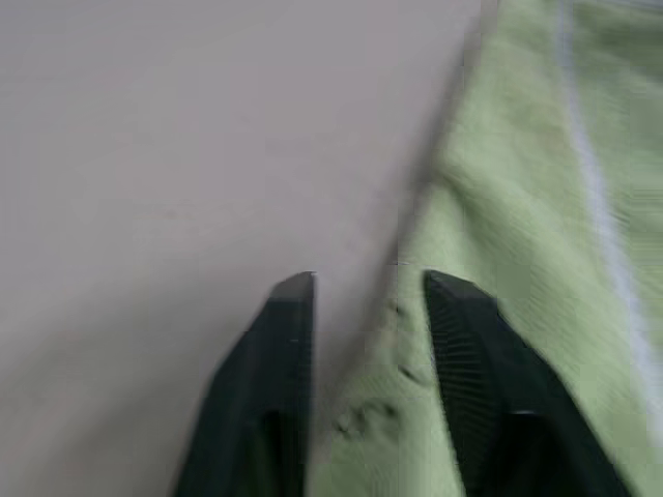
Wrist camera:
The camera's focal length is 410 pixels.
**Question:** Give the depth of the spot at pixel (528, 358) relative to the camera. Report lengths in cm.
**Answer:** 7 cm

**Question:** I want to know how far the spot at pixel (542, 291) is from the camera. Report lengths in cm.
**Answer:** 15 cm

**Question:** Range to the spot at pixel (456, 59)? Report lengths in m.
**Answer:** 0.26 m

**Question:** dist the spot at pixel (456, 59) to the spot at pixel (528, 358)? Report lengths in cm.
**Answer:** 24 cm

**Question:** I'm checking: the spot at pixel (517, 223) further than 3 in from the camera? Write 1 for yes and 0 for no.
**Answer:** 1

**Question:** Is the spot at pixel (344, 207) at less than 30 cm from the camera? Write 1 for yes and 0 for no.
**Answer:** 1

